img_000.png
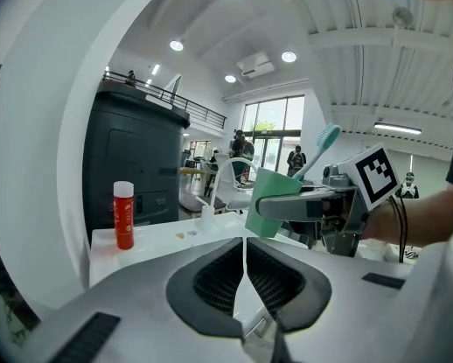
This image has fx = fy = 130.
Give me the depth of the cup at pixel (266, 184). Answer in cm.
17.2
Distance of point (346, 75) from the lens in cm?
121.5
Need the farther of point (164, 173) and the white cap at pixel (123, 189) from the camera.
point (164, 173)
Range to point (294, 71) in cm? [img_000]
367.2
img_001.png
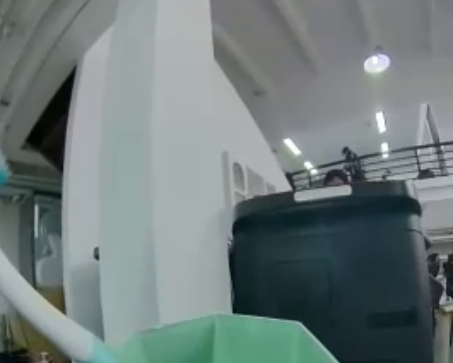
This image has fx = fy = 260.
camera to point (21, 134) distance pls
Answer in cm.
224.5
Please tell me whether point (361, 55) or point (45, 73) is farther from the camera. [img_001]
point (361, 55)
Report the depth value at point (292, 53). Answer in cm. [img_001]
461.4
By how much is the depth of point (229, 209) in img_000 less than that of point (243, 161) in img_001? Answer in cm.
127.1
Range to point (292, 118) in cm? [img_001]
581.0
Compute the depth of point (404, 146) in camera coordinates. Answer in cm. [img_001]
596.1
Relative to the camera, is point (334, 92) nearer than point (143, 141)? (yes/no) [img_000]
No.
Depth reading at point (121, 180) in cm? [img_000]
48.0
